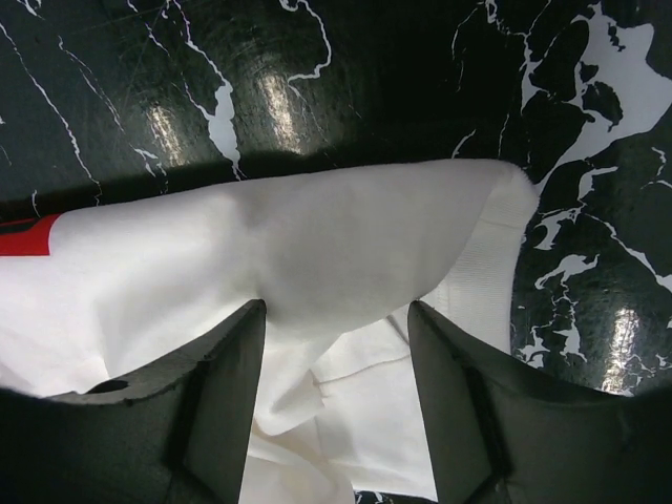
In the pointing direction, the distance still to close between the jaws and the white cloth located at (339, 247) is 1.1 cm.
